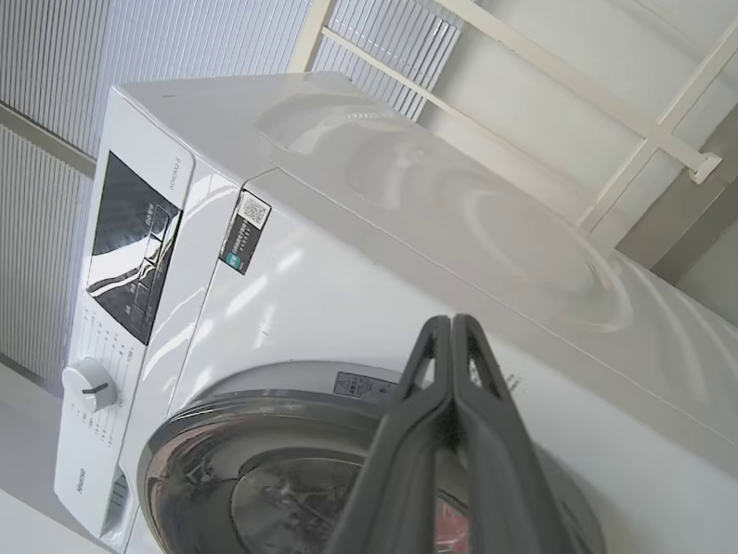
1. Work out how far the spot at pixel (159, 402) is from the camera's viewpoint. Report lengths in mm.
471 mm
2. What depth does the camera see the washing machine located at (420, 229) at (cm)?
41.0 cm
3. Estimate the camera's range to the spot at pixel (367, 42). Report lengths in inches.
48.5 in
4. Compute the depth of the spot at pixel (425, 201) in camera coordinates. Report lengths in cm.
46.8 cm
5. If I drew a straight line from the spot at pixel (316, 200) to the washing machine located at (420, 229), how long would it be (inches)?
3.8 in
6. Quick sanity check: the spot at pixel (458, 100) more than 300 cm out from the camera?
Nope
